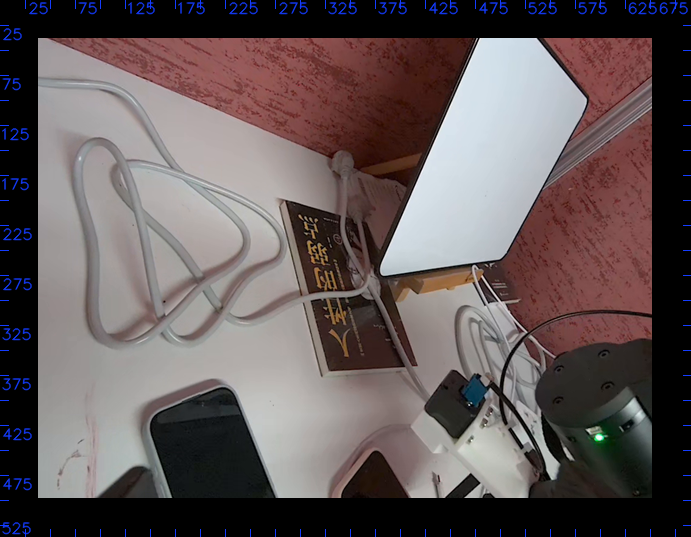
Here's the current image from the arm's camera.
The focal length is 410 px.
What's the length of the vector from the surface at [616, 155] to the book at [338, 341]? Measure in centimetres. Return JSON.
{"value_cm": 66}
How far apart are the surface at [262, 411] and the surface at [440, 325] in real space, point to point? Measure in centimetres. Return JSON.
{"value_cm": 33}
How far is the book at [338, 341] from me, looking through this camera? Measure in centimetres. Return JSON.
{"value_cm": 44}
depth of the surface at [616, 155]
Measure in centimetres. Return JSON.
{"value_cm": 75}
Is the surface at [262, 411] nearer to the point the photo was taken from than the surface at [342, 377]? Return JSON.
{"value": true}
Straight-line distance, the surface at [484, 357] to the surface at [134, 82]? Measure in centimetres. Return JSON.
{"value_cm": 59}
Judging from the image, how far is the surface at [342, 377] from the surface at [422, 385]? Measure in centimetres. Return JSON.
{"value_cm": 11}
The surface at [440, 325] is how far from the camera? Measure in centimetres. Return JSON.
{"value_cm": 61}
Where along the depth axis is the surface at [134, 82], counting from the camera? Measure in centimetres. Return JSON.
{"value_cm": 46}
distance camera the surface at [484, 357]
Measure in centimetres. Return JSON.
{"value_cm": 64}
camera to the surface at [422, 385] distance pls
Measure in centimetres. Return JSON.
{"value_cm": 49}
